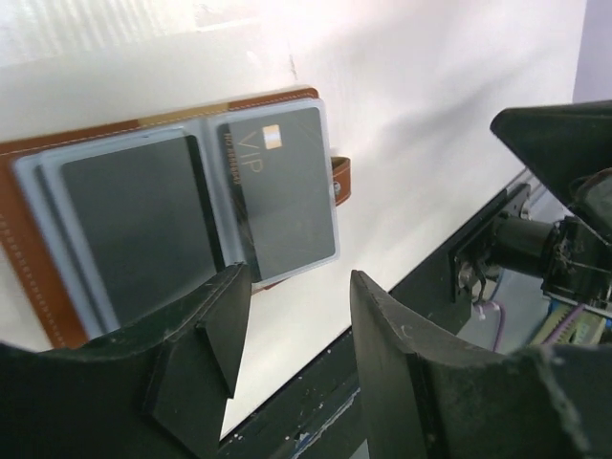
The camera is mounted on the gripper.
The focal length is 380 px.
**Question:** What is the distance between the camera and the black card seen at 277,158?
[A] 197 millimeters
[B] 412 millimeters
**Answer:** A

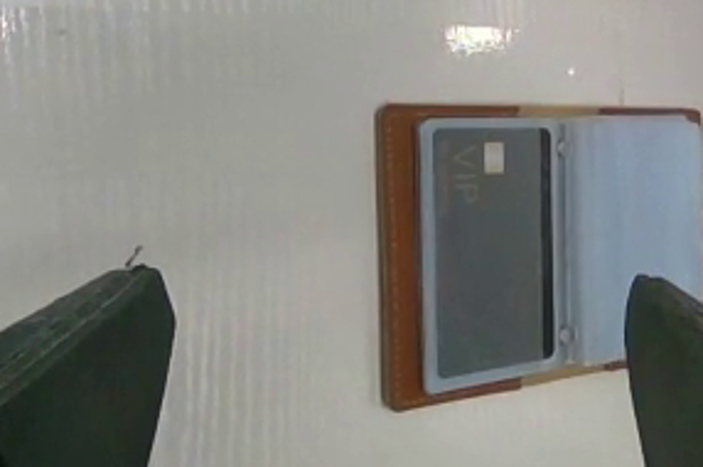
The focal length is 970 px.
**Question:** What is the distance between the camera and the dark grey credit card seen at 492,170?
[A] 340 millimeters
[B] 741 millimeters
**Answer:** A

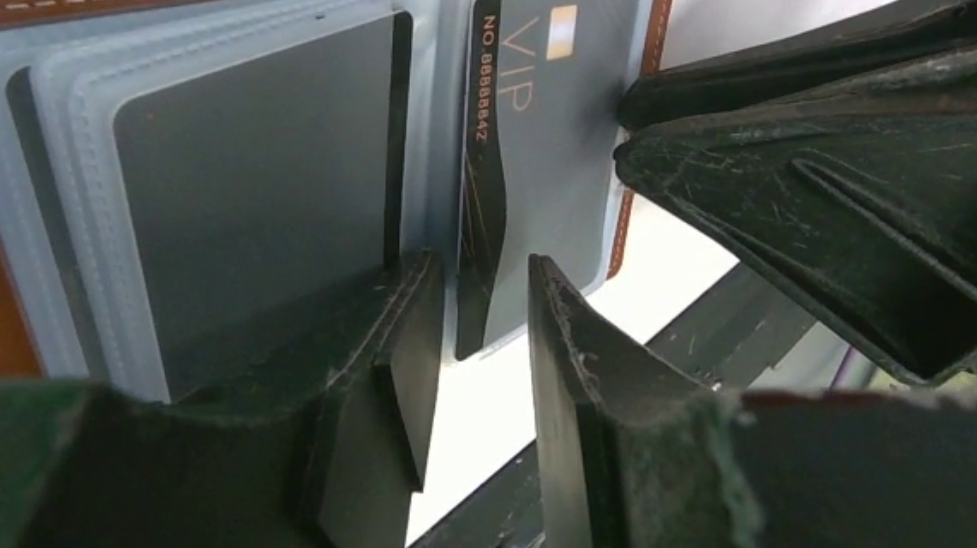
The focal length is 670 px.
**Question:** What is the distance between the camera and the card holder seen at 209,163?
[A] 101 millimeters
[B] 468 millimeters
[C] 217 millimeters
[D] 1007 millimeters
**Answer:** A

